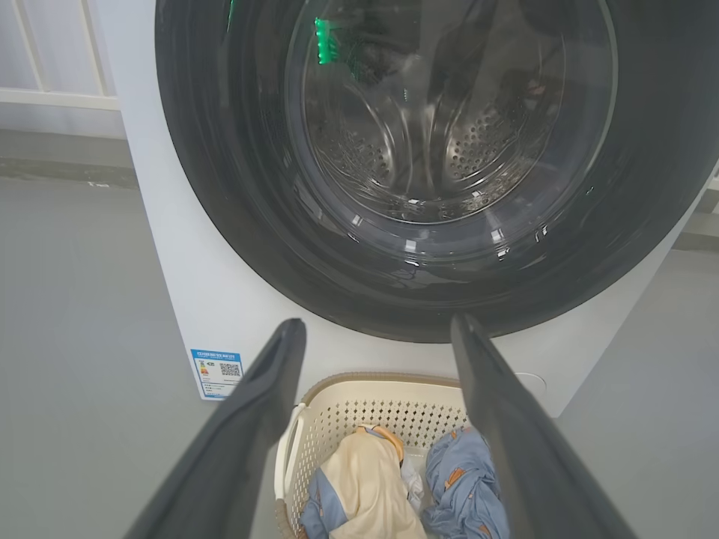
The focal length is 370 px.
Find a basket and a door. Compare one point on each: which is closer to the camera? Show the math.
Basket: pixel (374, 407), depth ≈ 51.2 cm
Door: pixel (232, 188), depth ≈ 33.2 cm
Compare the depths: 33.2 < 51.2
Answer: door
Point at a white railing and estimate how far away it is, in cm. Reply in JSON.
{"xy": [8, 93], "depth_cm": 101.3}
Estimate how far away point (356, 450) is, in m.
0.460
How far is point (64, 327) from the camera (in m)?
0.659
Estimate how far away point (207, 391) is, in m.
0.546
